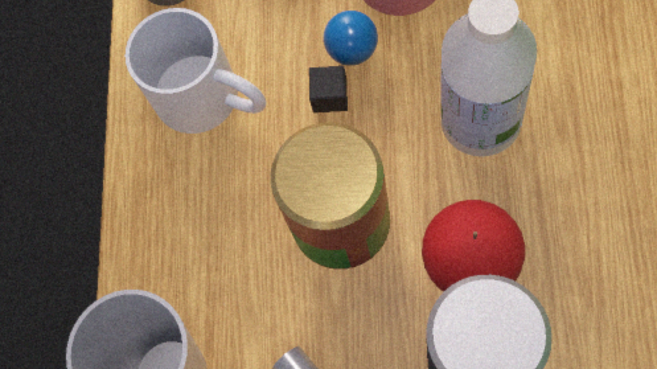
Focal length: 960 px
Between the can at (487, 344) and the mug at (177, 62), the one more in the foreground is the can.
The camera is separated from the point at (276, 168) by 622 millimeters.
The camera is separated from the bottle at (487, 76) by 611 millimeters.
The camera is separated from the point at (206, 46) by 755 millimeters.
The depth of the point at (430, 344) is 576 millimeters.
